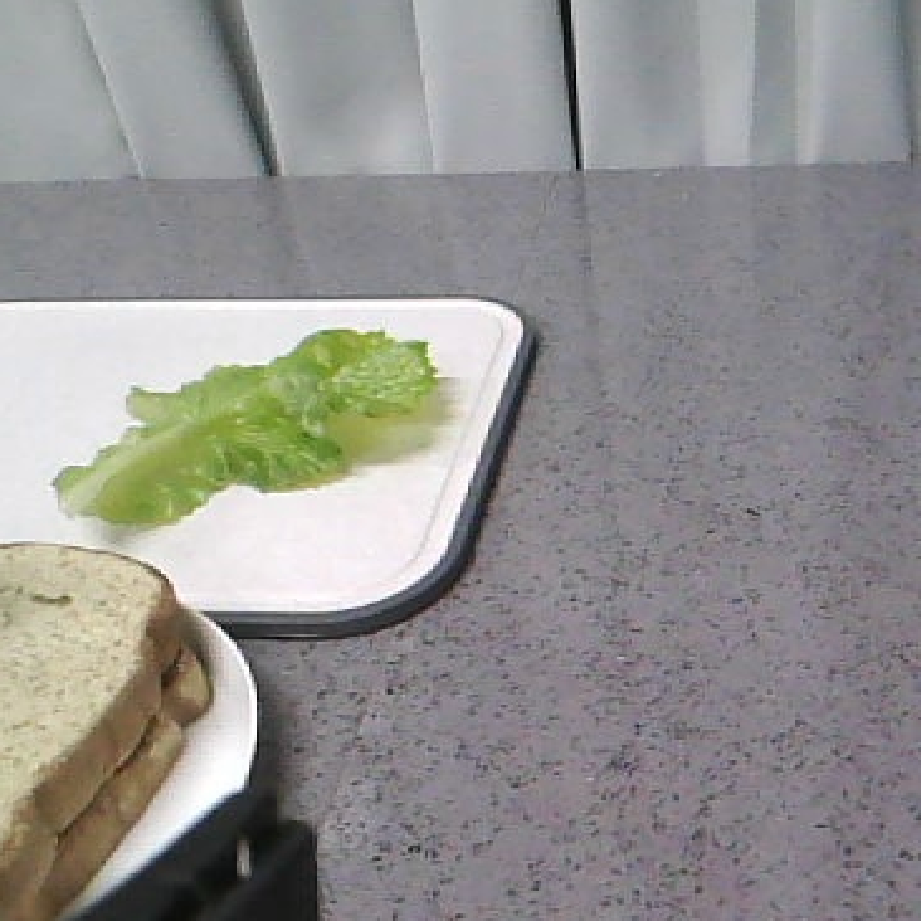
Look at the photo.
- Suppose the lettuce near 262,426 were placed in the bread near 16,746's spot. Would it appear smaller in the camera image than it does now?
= no
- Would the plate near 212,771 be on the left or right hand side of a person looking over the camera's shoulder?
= left
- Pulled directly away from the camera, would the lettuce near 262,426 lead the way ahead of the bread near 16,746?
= yes
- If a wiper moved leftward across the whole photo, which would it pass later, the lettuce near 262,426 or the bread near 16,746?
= the bread
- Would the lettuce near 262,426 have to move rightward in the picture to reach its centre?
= yes
